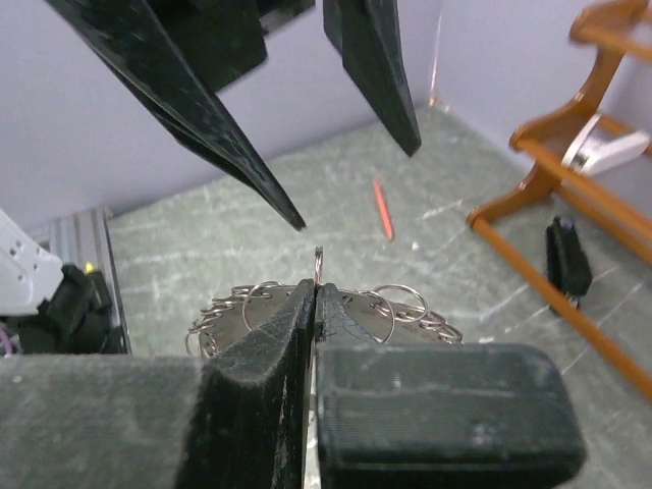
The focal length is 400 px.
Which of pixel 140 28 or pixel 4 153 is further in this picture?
pixel 4 153

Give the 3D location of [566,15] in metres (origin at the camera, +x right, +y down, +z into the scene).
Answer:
(0.331, -0.320, 0.561)

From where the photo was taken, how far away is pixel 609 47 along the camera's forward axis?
0.429 m

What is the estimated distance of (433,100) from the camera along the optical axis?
92.3 centimetres

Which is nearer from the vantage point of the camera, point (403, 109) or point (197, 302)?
point (403, 109)

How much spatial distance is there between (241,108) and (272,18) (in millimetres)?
574

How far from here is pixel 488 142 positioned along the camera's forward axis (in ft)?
2.582

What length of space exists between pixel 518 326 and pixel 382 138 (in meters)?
0.457

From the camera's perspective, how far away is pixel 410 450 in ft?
0.114

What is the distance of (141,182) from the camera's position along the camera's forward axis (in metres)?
0.735

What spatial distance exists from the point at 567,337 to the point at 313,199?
0.439 metres

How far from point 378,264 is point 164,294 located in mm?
324

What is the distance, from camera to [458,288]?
570 mm

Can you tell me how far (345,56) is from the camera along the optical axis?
0.599 feet

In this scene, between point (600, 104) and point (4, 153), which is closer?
point (600, 104)

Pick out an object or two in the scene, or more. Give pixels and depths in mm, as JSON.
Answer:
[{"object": "red pen", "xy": [382, 209], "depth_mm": 673}]

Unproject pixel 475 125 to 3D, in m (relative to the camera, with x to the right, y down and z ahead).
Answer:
(0.294, -0.241, 0.828)

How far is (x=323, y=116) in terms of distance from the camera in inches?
32.33
